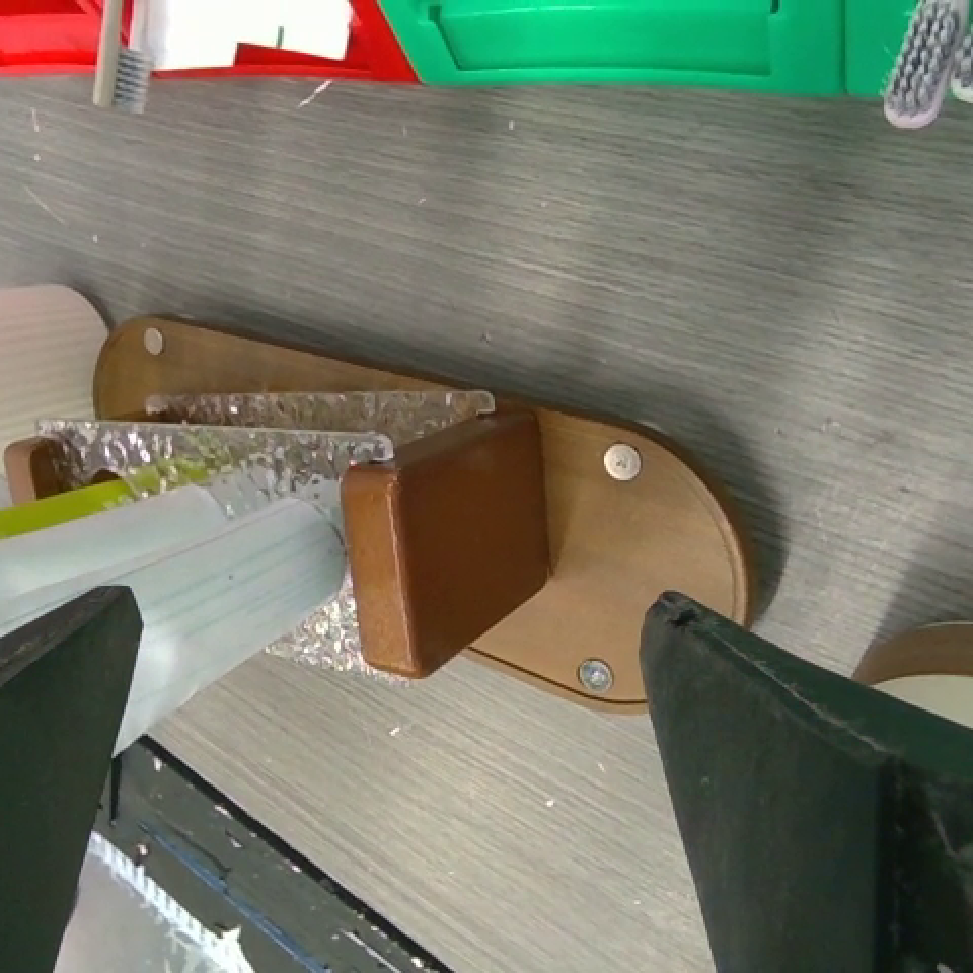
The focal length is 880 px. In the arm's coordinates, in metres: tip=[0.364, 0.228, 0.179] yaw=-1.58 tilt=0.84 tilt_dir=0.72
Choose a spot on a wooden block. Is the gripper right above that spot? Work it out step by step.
Wooden block: pixel (448, 505)
Going straight down, the gripper lands at: (668, 450)
Offset right in the image ~ -0.041 m
Offset up in the image ~ -0.010 m
Image right, in the arm's axes = (cos(yaw), sin(yaw)) = (cos(-1.58), sin(-1.58)) = (-0.009, -1.000)
Image up, in the arm's axes = (-sin(yaw), cos(yaw)) = (1.000, -0.009)
Move = offset right * image right + offset up * image up = -0.041 * (-0.009, -1.000) + (-0.010) * (1.000, -0.009) = (-0.010, 0.041) m
Goal = tip + move = (0.364, 0.228) + (-0.010, 0.041) = (0.354, 0.269) m
Distance to move = sqrt((-0.010)**2 + 0.041**2) = 0.042 m
Lined up (within 0.02 m)? 0.042 >= 0.02, so no
